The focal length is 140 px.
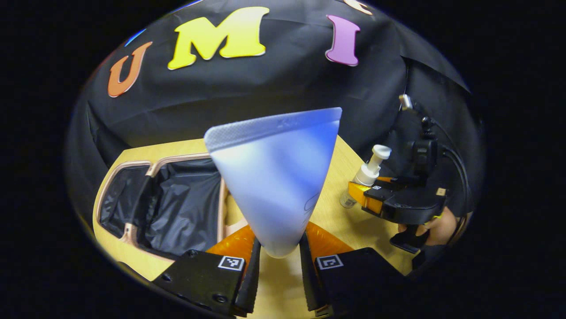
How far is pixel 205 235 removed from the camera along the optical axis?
9.07 inches

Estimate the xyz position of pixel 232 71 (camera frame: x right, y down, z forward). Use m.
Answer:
(-0.161, -0.332, 0.346)

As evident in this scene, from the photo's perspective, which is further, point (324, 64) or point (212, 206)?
point (324, 64)

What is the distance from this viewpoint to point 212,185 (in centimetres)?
32.4

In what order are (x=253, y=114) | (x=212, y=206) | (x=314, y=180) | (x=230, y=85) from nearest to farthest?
(x=314, y=180), (x=212, y=206), (x=230, y=85), (x=253, y=114)

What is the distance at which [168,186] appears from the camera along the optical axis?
29.6 cm

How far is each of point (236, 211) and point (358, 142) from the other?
72.2cm

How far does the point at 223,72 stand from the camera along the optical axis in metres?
0.341

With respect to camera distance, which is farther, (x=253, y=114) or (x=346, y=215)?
(x=253, y=114)

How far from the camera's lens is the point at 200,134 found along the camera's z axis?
0.490m

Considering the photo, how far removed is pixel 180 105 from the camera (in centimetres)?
37.4

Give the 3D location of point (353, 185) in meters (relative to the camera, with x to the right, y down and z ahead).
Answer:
(0.142, 0.055, 0.250)

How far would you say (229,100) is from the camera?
424 mm

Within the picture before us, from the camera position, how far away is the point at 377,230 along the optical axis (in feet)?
0.892

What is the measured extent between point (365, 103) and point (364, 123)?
12.9 cm

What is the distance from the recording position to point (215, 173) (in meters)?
0.356

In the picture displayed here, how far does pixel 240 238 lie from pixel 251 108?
0.477m

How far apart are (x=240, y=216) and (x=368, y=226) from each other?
13.14 inches

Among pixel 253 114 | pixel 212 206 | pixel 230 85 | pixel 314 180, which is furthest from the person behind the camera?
pixel 253 114

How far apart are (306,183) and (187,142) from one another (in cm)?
59.8

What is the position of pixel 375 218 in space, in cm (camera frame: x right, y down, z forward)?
(26.2, 18.4, 30.0)

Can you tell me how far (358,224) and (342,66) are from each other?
619 mm

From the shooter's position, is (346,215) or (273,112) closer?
(346,215)
